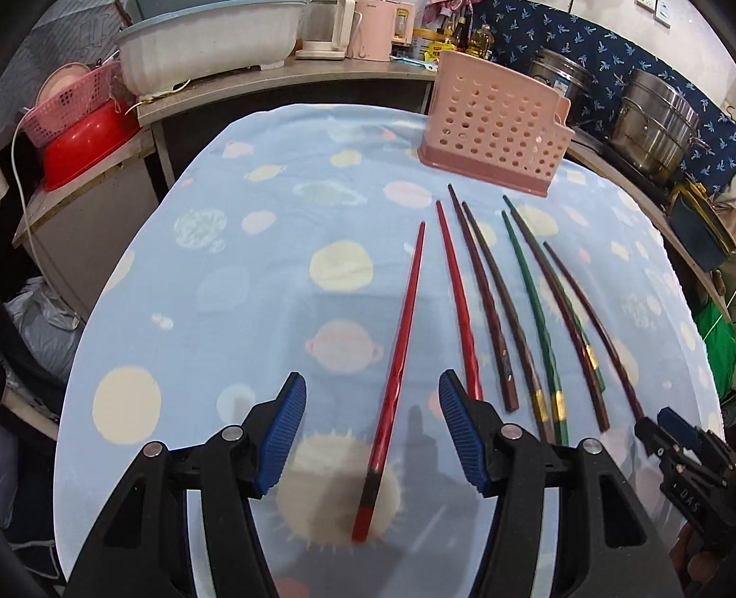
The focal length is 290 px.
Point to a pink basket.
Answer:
(70, 106)

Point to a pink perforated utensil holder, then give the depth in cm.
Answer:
(498, 130), 26.6 cm

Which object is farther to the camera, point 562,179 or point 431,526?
point 562,179

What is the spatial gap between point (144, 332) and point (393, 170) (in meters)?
0.283

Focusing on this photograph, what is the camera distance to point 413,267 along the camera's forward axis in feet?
0.702

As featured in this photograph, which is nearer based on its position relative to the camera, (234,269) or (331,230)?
(234,269)

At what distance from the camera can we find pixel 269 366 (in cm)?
15.6

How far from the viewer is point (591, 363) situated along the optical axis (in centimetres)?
17.4

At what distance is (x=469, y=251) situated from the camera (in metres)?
0.234

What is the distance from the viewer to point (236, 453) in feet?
0.210

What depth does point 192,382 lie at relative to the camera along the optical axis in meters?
0.142

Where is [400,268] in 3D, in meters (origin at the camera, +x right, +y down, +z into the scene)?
(0.024, -0.023, 0.212)

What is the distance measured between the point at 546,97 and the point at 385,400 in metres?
0.347

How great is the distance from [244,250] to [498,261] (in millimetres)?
209

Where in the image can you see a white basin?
(210, 41)

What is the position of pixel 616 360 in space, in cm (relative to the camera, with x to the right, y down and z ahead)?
(21.6, 5.3, 18.0)

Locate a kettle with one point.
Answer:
[325,27]

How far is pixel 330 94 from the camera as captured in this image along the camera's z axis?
1.765ft

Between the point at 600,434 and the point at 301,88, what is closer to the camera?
the point at 600,434

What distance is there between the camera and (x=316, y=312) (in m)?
0.182

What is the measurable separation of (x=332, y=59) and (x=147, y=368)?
0.835m

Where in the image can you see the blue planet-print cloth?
(258,286)
